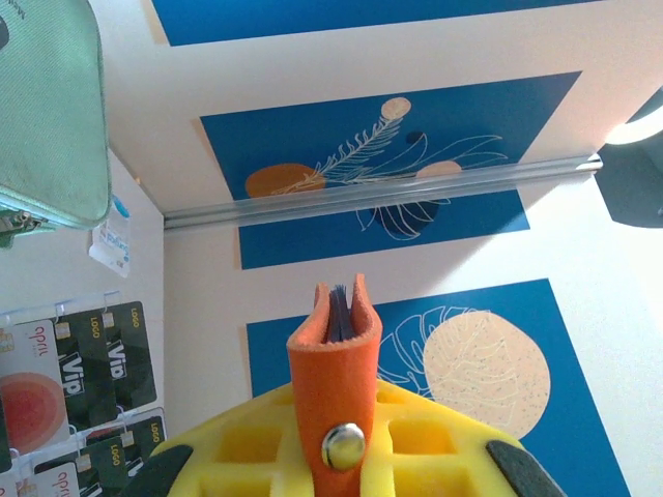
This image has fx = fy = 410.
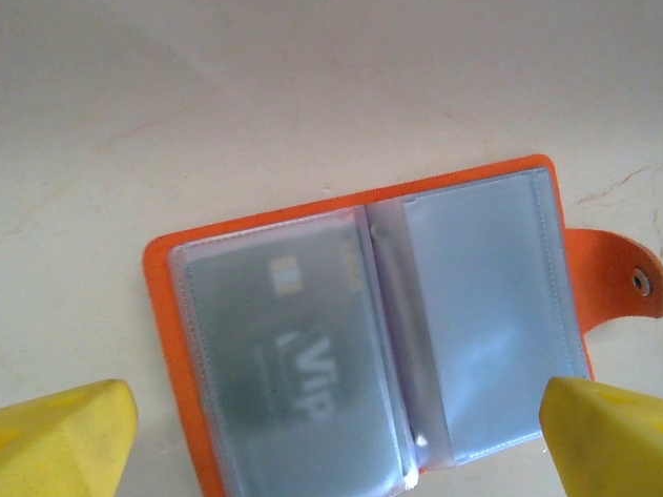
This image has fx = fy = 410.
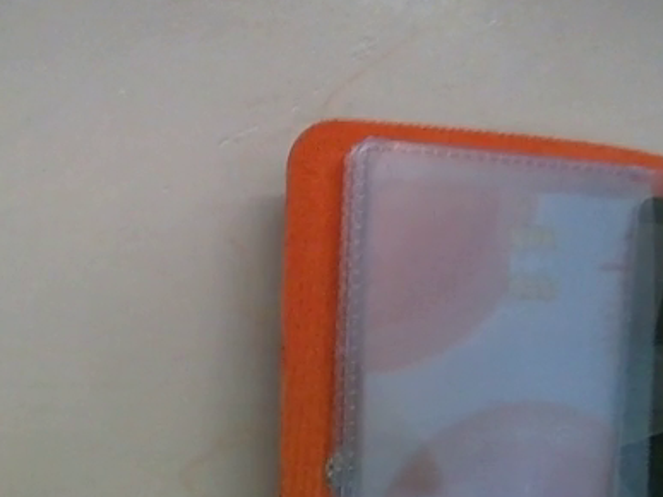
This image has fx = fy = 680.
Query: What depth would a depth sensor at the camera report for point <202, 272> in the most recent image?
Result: About 4.3 in.
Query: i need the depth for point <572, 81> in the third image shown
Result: Its depth is about 5.1 in.
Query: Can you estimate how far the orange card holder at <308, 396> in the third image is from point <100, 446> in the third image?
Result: 1.4 in or so.
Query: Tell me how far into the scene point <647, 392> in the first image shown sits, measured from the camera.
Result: Estimated at 29.7 in.
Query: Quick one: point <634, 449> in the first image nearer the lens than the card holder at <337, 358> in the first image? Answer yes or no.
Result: No
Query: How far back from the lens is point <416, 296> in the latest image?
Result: It's about 3.9 in away.
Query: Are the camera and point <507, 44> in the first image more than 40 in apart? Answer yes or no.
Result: No
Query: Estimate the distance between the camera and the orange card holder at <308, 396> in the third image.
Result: The camera is 3.8 in from the orange card holder at <308, 396> in the third image.
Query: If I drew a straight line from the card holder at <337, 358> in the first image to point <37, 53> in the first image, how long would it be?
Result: 13.6 in or so.
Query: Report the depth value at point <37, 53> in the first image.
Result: About 11.2 in.
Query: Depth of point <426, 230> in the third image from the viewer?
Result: Somewhere near 3.9 in.
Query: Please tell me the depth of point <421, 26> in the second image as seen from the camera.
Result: The depth is 5.8 in.
